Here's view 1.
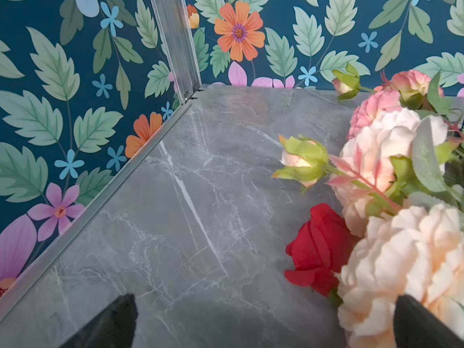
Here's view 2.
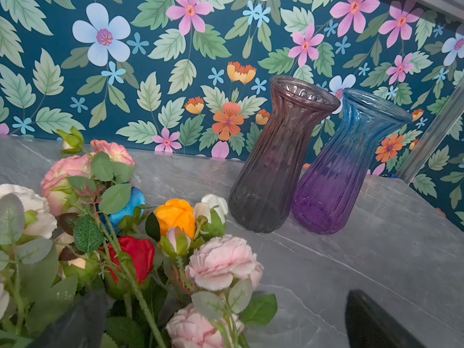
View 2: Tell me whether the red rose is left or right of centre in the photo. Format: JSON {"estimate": "left"}
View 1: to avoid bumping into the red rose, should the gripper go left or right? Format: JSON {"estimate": "left"}
